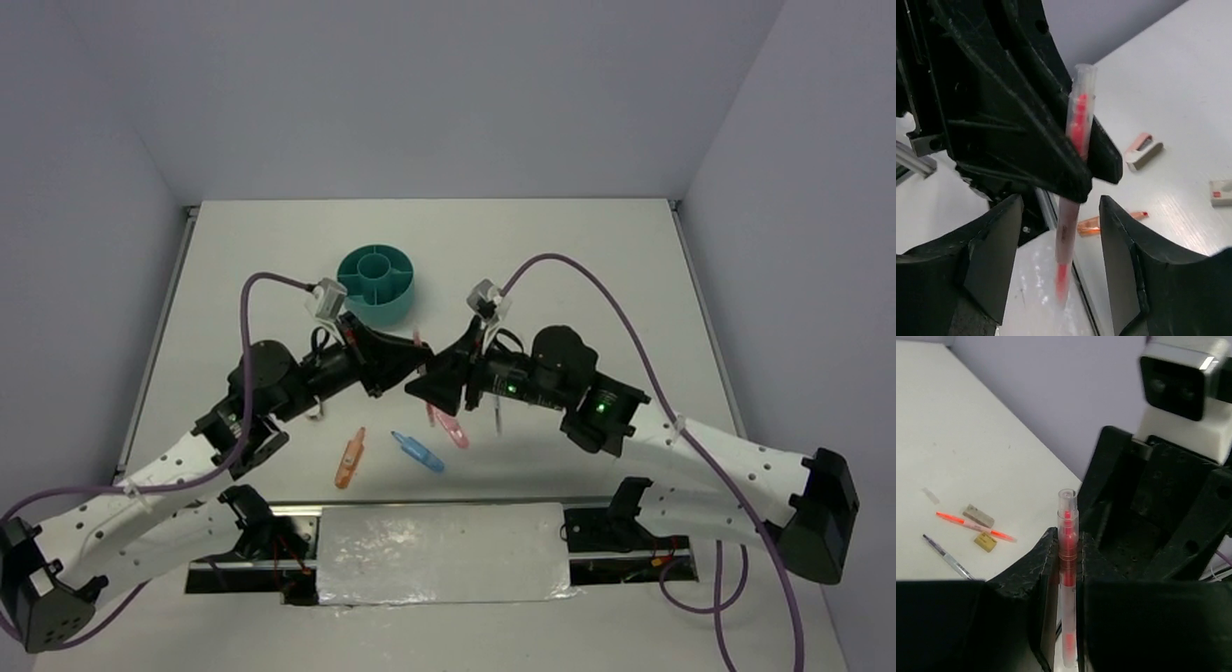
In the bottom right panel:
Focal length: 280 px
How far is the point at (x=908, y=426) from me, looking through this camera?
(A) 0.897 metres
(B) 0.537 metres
(B)
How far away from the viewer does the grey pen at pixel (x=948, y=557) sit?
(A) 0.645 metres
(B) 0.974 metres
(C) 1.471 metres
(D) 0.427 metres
(D)
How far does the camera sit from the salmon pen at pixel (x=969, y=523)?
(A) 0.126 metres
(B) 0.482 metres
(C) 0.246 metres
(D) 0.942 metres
(B)
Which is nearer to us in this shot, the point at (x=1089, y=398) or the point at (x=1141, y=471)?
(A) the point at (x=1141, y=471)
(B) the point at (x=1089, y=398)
(A)
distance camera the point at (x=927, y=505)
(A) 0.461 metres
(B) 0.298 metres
(A)
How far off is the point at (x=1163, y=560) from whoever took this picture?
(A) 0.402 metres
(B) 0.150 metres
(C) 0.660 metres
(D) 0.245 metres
(B)
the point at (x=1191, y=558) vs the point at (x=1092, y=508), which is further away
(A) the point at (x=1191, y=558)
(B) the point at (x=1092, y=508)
(B)
